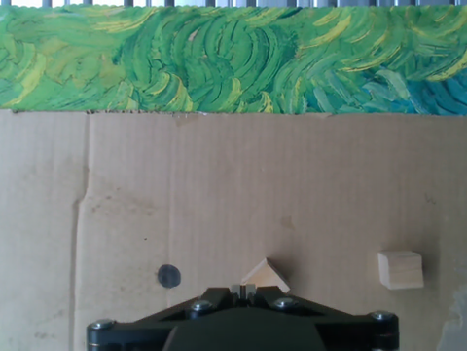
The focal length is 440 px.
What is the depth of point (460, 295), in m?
0.416
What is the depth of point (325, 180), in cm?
41.8
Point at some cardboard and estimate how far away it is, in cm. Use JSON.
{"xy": [219, 190], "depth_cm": 41.7}
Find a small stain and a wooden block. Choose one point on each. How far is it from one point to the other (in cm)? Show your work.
Small stain: at (168, 274), depth ≈ 41.4 cm
Wooden block: at (400, 264), depth ≈ 38.7 cm
Offset across the image ≈ 20.9 cm
Depth offset = 41.4 - 38.7 = 2.7 cm
Straight-line distance = √(offset across the image² + depth offset²) = √(20.9² + 2.7²) = 21.1 cm
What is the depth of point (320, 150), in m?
0.420
